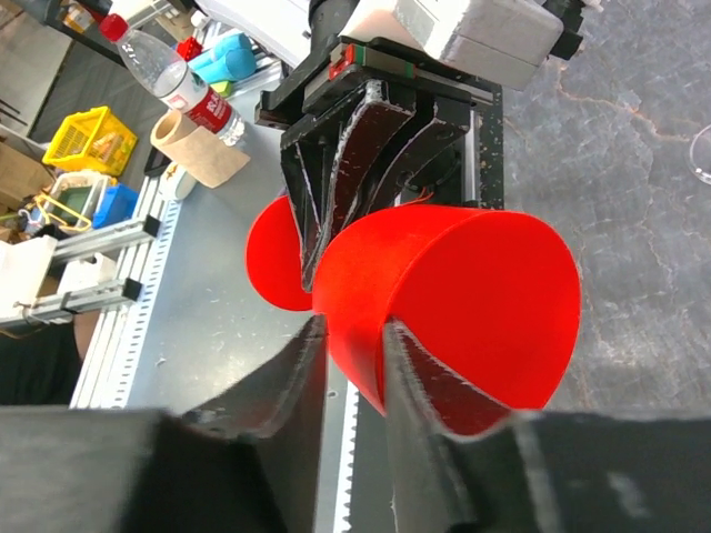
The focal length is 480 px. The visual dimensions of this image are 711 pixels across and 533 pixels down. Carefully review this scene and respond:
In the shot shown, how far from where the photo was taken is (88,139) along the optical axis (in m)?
2.720

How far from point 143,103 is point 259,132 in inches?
103.12

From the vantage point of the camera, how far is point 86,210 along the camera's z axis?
2.372 meters

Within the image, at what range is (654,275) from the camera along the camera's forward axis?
375mm

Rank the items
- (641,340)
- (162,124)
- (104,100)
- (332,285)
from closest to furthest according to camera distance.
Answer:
1. (332,285)
2. (641,340)
3. (162,124)
4. (104,100)

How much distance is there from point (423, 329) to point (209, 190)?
65.1 cm

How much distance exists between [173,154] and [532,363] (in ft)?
1.975

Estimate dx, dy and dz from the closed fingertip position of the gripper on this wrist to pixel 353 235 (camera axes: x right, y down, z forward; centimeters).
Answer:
(0.0, -2.9, 2.8)

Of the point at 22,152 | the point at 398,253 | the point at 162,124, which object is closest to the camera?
the point at 398,253

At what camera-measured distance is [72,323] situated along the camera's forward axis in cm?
86.7

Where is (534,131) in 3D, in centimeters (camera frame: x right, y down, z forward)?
(18.2, -13.7, 48.6)

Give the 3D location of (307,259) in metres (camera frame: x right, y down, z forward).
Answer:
(-0.026, -0.004, 0.259)

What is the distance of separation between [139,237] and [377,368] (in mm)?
710

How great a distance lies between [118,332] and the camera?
70.3 centimetres

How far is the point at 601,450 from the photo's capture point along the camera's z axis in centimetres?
3.2

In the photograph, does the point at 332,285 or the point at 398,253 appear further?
the point at 332,285

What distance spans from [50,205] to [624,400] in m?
2.832

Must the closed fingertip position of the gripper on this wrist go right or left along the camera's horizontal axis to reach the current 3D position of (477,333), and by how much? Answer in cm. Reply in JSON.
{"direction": "right", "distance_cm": 4.0}

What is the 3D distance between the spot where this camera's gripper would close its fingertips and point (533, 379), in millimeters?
69

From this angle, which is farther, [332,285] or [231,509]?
[332,285]

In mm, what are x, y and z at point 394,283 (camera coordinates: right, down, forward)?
(11, 5, 136)

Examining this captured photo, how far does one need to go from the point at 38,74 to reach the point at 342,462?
4630 mm

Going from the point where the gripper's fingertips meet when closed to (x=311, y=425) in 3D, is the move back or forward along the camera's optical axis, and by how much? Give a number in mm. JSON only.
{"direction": "back", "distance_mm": 65}

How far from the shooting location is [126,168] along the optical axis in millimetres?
2715

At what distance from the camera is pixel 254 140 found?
727 mm

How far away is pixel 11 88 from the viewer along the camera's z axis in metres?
3.720

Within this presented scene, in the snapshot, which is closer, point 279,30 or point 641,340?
point 641,340
